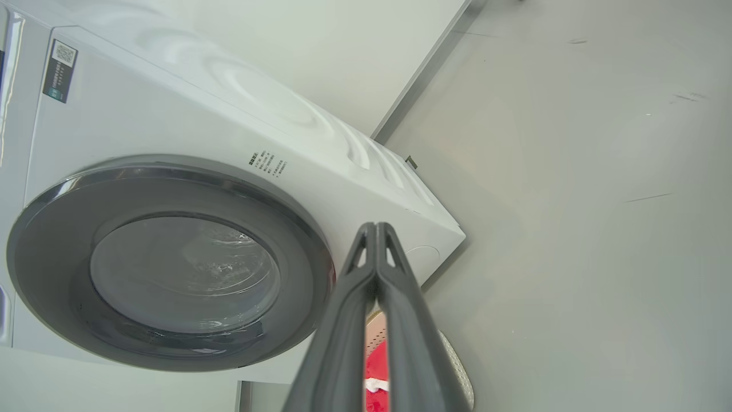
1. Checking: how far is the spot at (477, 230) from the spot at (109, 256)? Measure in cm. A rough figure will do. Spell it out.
sixty-two centimetres
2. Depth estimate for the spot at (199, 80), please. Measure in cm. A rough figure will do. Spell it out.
thirty-four centimetres
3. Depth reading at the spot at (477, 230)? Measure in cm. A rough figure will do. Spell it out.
fifty-six centimetres
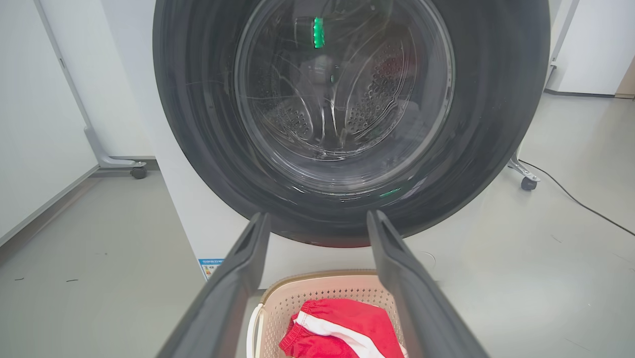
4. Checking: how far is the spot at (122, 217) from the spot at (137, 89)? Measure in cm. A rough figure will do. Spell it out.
sixty-one centimetres
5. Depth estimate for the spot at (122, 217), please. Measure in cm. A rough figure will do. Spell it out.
seventy-five centimetres
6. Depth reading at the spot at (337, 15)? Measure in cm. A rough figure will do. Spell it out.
thirty centimetres
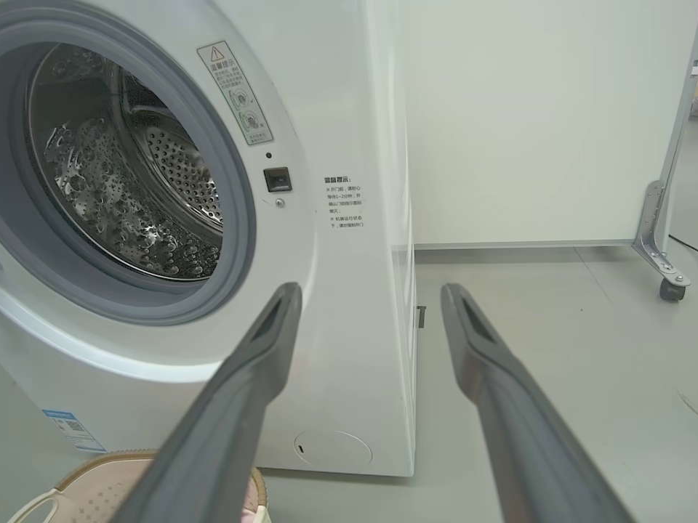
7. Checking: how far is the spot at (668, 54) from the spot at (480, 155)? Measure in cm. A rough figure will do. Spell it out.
thirty-six centimetres
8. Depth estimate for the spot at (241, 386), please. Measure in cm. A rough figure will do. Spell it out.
seven centimetres
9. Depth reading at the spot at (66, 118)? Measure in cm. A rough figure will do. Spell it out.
forty-seven centimetres
